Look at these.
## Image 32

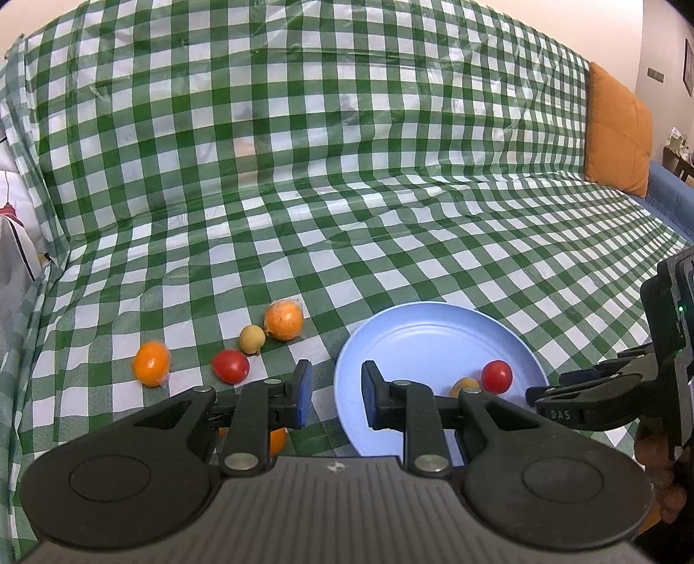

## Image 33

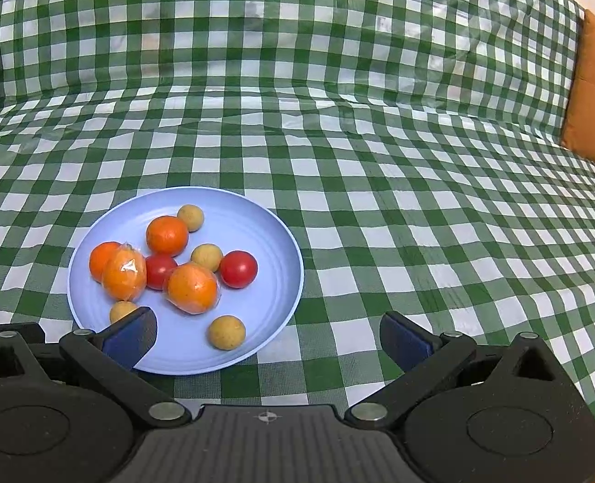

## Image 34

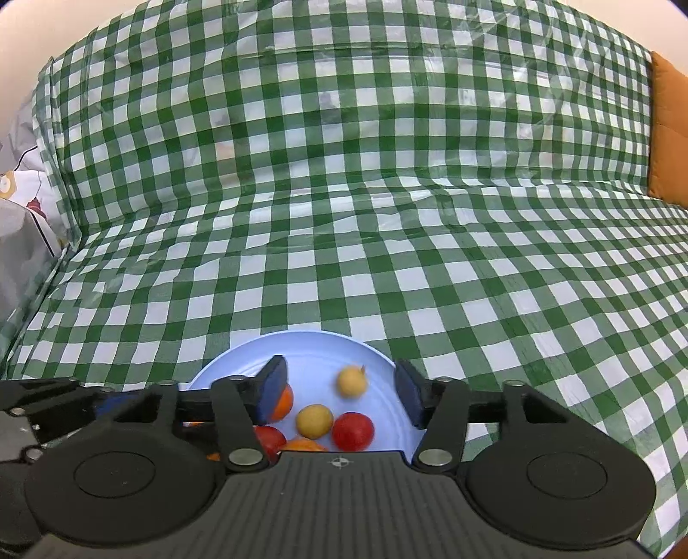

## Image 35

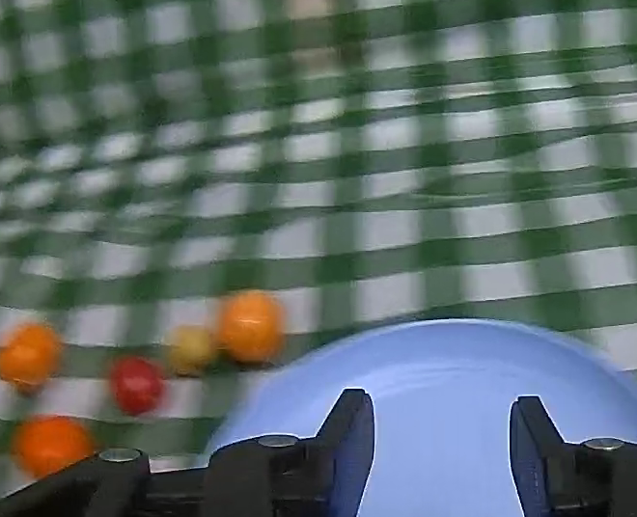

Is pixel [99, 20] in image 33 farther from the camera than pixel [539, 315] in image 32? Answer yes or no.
Yes
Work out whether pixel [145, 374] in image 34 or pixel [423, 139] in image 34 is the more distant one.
Pixel [423, 139] in image 34
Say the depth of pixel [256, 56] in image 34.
0.409m
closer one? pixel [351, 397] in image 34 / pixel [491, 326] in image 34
Pixel [351, 397] in image 34
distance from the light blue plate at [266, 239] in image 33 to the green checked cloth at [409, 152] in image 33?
0.310m
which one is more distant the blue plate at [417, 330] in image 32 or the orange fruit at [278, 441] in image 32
The blue plate
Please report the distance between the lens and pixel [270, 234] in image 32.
0.439m
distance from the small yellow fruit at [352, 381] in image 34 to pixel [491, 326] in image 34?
0.162m
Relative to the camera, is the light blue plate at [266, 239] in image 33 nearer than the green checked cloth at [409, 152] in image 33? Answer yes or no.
Yes
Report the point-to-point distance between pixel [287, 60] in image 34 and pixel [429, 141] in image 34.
0.284m
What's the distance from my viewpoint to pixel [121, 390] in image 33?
0.059m
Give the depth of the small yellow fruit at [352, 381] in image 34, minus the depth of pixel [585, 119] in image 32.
-0.474m
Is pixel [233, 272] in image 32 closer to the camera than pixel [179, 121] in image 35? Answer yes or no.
Yes
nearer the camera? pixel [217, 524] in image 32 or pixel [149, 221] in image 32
Pixel [217, 524] in image 32
